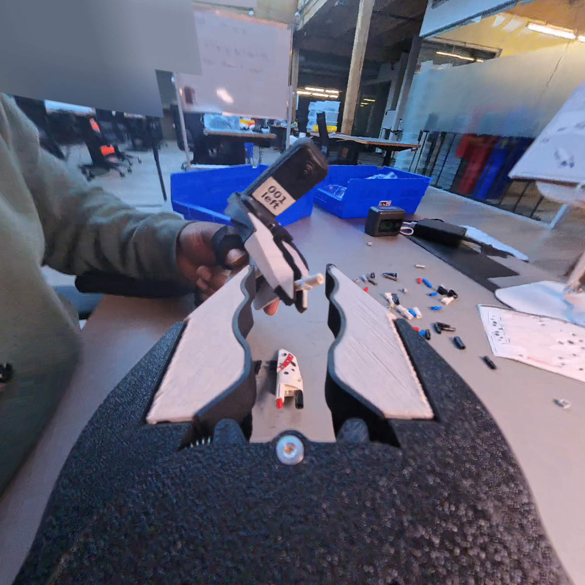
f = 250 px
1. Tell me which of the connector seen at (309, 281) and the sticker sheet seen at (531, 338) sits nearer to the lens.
the connector
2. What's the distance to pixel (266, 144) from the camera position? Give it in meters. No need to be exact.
2.82 meters
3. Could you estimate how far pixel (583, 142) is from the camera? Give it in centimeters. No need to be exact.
31 centimeters
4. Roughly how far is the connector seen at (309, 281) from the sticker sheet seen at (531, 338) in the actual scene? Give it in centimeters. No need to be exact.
32 centimeters
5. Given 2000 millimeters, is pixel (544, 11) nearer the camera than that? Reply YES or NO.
NO
